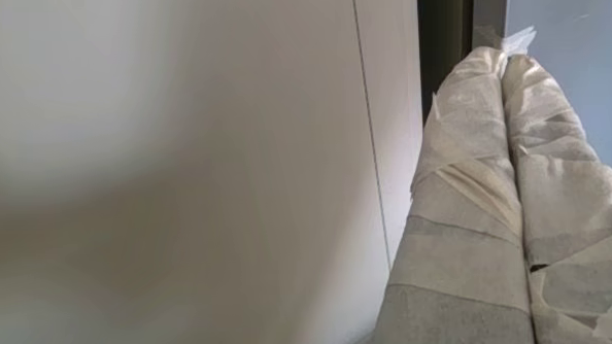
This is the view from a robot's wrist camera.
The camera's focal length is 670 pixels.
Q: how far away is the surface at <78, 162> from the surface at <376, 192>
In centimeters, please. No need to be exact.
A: 35
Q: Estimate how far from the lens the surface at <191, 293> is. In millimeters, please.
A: 733
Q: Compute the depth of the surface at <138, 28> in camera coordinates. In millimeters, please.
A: 492
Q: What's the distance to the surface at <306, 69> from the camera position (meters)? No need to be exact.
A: 0.60
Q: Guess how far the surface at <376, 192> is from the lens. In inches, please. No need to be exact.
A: 31
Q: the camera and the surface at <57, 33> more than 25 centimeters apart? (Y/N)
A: Y.
